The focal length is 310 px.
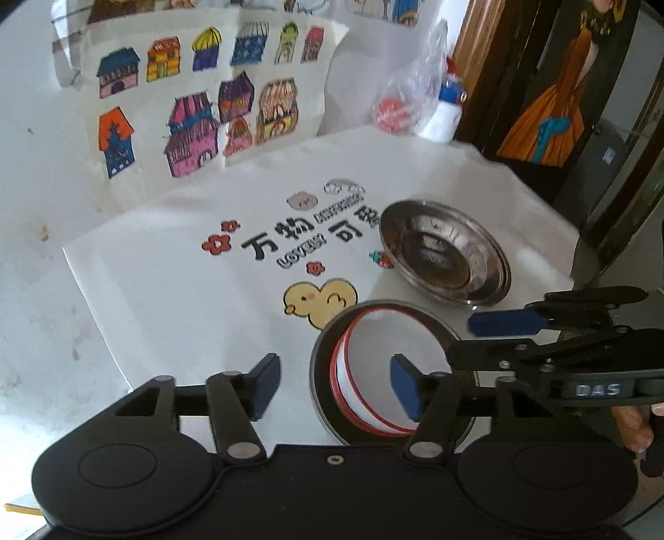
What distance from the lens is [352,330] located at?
192 mm

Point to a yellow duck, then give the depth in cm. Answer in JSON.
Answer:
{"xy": [320, 301], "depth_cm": 29.4}

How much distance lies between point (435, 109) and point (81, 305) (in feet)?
2.353

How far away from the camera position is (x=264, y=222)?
1.146 ft

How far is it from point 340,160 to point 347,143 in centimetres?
6.9

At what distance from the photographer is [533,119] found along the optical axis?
811 mm

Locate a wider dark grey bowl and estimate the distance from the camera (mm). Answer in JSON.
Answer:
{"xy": [324, 374], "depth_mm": 189}

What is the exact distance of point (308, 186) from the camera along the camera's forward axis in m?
0.410

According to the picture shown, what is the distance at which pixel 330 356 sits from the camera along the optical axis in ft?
0.644

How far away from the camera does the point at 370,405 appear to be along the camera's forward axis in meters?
0.170

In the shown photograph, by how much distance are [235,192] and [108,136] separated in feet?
0.600

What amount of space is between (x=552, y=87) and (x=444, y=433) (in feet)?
3.983

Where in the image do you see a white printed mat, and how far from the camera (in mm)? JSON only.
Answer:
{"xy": [174, 266], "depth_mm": 285}

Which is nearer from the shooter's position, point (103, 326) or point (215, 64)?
point (103, 326)

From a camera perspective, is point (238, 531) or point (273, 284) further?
point (273, 284)

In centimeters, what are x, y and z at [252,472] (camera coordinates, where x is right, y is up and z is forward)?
(-1.6, -3.7, 5.1)

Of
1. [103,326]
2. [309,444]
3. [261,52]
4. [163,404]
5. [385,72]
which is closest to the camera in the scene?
[163,404]

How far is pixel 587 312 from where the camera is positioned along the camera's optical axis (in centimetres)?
15.8

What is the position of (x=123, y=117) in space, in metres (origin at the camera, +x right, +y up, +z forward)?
(-0.229, 0.183, 0.240)

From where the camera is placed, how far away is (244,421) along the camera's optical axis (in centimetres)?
7.0
